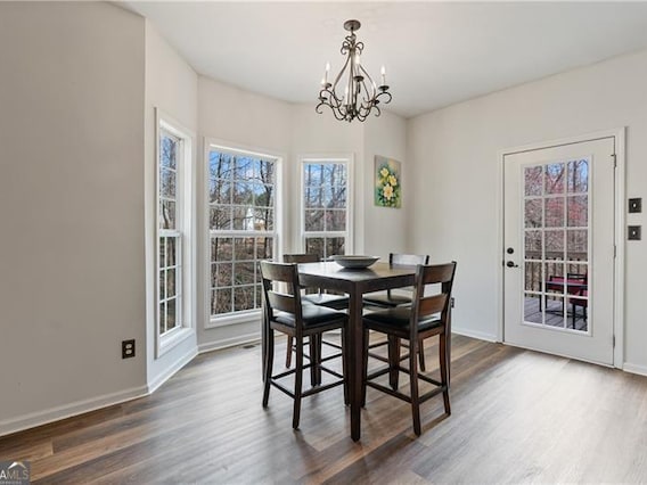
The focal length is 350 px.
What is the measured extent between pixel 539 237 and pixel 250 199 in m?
2.92

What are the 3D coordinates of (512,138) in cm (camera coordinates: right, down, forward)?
(191, -106, 357)

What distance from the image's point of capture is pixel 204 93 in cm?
333

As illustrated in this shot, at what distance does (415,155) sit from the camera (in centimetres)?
445

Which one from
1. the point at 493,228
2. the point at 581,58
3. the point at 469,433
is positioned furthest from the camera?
the point at 493,228

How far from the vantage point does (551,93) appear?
3300mm

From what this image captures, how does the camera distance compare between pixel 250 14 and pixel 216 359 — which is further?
pixel 216 359

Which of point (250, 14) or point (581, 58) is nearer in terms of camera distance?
point (250, 14)

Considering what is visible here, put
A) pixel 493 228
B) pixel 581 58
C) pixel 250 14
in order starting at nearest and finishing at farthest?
1. pixel 250 14
2. pixel 581 58
3. pixel 493 228

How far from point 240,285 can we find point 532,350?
2965 mm

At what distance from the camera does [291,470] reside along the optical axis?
1.67 meters

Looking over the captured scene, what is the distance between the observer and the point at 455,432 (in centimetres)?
199

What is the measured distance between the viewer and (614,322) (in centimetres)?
299

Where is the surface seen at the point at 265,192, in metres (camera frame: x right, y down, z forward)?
(-0.63, -0.54, 3.87)

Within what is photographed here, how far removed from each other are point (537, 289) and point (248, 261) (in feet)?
9.50

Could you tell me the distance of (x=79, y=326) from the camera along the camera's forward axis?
220cm

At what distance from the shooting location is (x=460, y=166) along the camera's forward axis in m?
3.99

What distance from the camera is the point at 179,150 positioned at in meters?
3.15

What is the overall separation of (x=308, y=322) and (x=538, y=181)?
2.77 m

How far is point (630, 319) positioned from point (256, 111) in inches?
154

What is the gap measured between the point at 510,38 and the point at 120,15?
278 cm

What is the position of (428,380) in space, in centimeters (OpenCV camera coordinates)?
(66, 87, 220)

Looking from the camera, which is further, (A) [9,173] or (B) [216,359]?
(B) [216,359]
